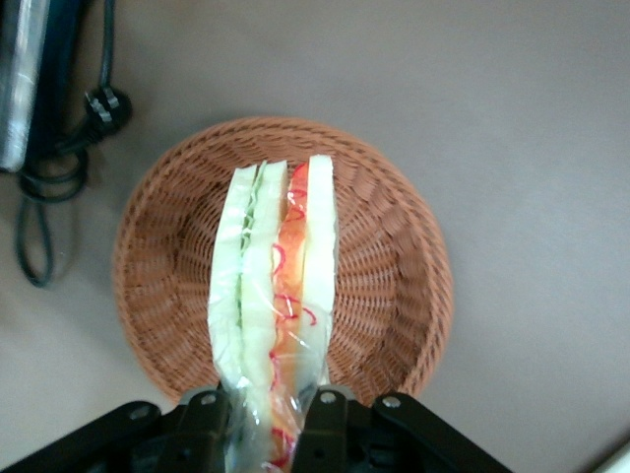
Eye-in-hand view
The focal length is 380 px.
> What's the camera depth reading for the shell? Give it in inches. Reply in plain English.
The camera can't see the shell from here.
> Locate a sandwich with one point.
274,296
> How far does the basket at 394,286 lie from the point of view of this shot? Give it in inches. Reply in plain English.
Roughly 13.8in from the viewpoint.
